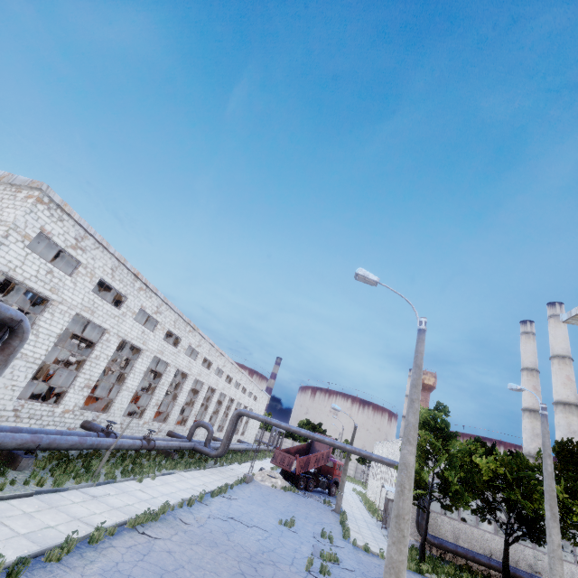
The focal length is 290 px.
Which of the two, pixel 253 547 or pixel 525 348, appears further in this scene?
pixel 525 348

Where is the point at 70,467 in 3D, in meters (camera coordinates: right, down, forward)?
(-9.78, 7.99, 12.95)

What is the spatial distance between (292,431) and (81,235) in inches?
872

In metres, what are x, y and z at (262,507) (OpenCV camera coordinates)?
(-1.74, 14.26, 18.89)

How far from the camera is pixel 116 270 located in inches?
764

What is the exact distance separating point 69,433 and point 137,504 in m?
5.53

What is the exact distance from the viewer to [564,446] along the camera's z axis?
66.0 feet

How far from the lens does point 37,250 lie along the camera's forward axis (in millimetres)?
24359

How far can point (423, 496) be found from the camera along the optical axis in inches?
793

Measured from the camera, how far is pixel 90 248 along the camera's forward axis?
17.3 metres

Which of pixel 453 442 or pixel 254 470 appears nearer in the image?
pixel 453 442

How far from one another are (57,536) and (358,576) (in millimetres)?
12371

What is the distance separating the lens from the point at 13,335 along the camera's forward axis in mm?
10492

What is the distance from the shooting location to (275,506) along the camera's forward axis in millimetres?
20250

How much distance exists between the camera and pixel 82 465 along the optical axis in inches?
571

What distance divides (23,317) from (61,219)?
7.17 meters

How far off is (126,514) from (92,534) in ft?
9.33

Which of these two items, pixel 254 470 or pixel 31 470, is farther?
pixel 254 470

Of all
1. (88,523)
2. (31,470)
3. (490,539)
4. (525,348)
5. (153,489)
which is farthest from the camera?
(525,348)

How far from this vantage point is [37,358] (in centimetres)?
1572

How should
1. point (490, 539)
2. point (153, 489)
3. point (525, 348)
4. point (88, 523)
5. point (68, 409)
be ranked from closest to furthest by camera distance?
1. point (88, 523)
2. point (153, 489)
3. point (68, 409)
4. point (490, 539)
5. point (525, 348)

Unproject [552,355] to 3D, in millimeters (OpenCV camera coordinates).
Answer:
(36267, 9144, 39812)

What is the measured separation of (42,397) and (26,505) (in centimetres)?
1431
